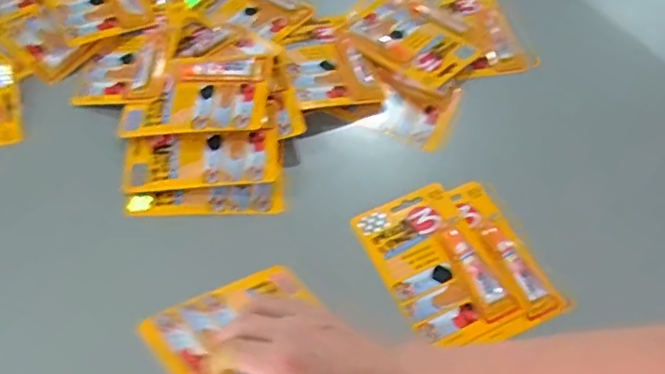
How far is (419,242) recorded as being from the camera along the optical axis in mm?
608

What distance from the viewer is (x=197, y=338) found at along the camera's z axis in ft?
1.563

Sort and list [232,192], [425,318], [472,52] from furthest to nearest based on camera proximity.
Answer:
[472,52] > [232,192] > [425,318]

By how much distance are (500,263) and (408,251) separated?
90mm

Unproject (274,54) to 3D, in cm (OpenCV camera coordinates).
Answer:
(-6.9, -15.9, 71.3)

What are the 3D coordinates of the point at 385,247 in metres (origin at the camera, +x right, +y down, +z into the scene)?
(0.054, 0.061, 0.608)

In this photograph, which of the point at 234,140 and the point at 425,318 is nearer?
the point at 425,318

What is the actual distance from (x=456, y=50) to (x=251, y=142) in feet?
0.936

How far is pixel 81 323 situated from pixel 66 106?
25.9 cm

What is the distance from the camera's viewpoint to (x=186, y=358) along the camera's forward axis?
1.512 ft

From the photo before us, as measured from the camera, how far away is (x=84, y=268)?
0.728m

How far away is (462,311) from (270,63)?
35.1 centimetres

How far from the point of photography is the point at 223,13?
80.0 centimetres

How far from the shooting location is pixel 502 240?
611mm

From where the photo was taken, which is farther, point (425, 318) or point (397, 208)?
point (397, 208)

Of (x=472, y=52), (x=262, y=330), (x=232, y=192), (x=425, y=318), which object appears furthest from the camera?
(x=472, y=52)

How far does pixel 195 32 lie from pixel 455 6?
1.177ft

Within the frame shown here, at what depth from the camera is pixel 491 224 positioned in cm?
62.1

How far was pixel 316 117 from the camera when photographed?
2.223ft

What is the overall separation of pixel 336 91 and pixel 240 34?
14.4 cm

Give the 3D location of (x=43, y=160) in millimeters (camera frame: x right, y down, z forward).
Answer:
(-333, -31, 685)

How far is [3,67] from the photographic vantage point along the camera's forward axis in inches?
27.20
